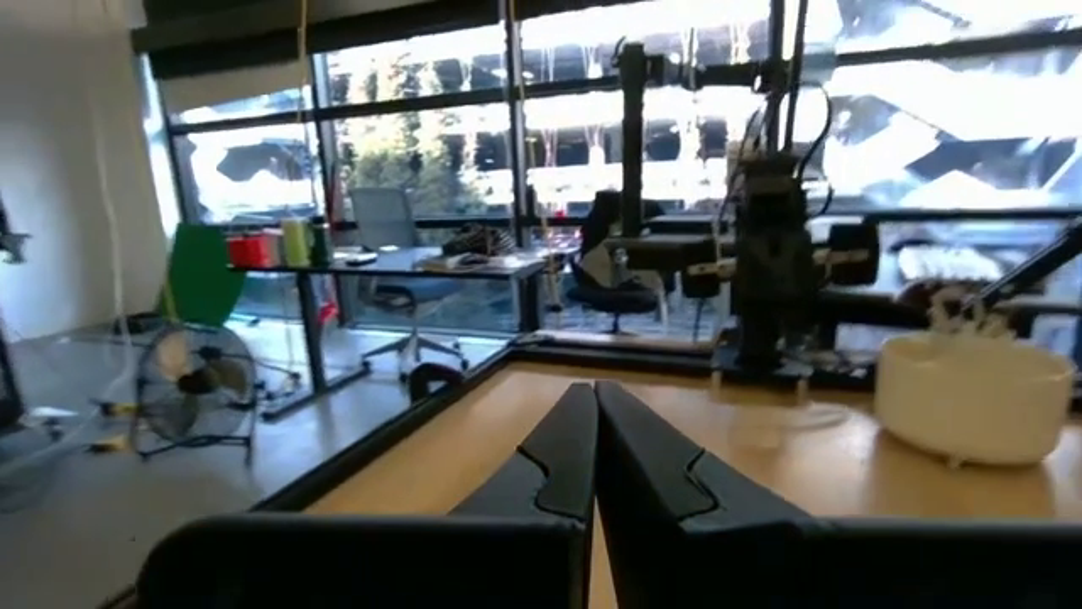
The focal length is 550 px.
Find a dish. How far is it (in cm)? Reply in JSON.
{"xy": [978, 398], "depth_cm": 47.1}
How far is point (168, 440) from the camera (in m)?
2.56
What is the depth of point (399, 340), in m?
3.73
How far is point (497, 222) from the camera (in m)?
3.62
